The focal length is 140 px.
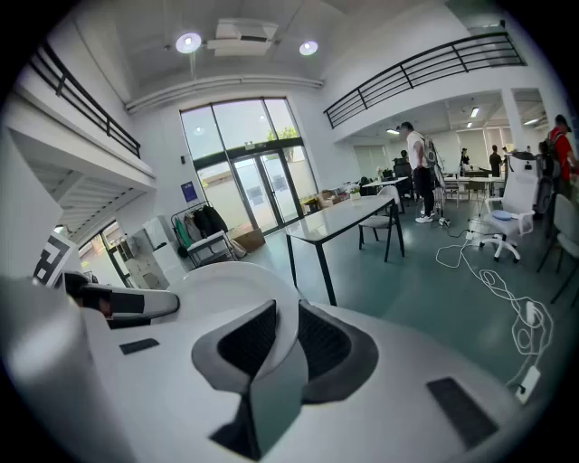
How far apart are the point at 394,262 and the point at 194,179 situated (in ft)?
13.228

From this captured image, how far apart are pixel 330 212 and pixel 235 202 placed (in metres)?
2.952

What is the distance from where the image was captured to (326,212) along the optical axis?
55.17 inches

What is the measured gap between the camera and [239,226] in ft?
11.996

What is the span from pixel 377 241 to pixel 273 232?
9.534 feet

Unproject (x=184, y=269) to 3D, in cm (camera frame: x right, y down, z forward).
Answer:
(-225.6, 75.7, 248.5)

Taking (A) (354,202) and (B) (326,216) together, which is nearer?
(B) (326,216)

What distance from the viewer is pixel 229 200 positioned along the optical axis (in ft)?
11.321

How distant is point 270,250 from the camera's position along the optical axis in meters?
2.928

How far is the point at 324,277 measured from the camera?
0.870m

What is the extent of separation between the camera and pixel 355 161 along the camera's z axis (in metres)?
4.911

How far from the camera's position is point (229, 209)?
3483 millimetres

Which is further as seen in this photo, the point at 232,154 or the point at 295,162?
the point at 295,162

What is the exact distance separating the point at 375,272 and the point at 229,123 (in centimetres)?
471.1

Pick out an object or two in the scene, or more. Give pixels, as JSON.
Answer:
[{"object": "plate", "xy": [232, 288]}]

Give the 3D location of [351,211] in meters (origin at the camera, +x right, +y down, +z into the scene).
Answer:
(0.548, -0.208, 1.127)

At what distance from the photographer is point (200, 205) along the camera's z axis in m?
2.796
